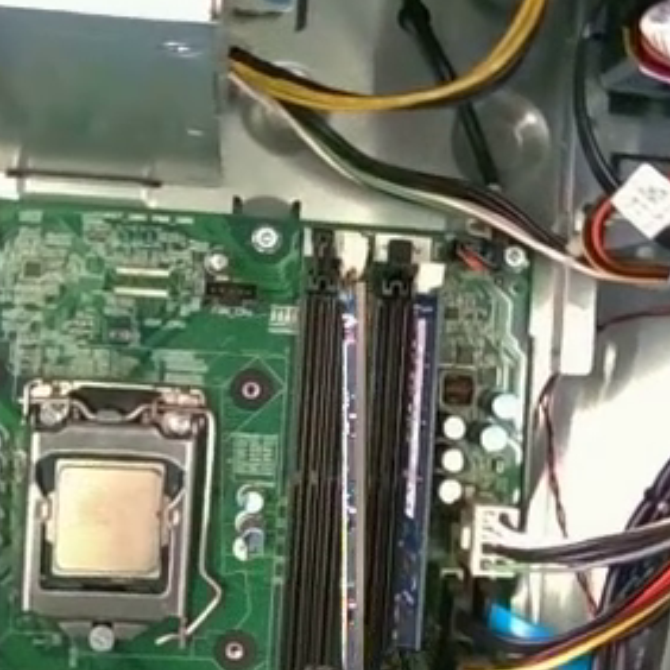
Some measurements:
**Question:** From where this photo was taken, how far away is the processor socket seen at (x=119, y=492)? A rough figure will do. Tell me briefly.
**Answer:** Approximately 261 millimetres.

**Question:** What width must the gripper clear to close on the processor socket seen at (x=119, y=492)? A rough figure will do. Tell me briefly.
**Answer:** Roughly 49 millimetres.

**Question:** How long is the processor socket seen at (x=119, y=492), measured along its longest visible side? A rough figure will do. Tell me briefly.
**Answer:** Best guess, 69 millimetres.

